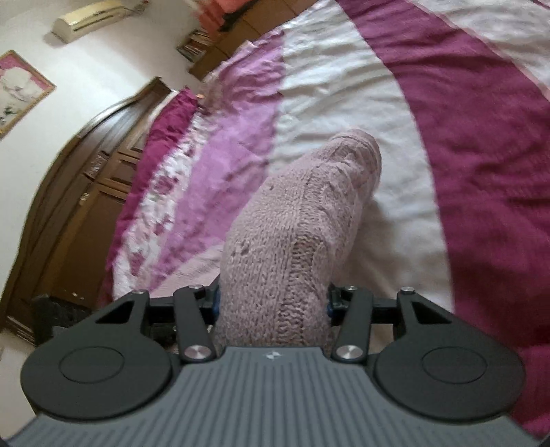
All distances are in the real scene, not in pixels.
distance the spot at pixel <67, 233> and the spot at pixel <84, 101>
No need to be exact.
Answer:
around 100 centimetres
I want to know how far the spot at pixel <103, 216> is from the camera. No need to be exact.
Answer:
around 113 centimetres
Estimate how far from the lens the spot at pixel <67, 233> is. No need to be exact.
Answer:
around 98 centimetres
is the spot at pixel <84, 101> behind the spot at pixel <479, 167> depth-wise
Answer yes or no.
Answer:
yes
From this vantage point, how far off is the spot at pixel <212, 67>? No need to be exact.
Answer:
around 224 centimetres
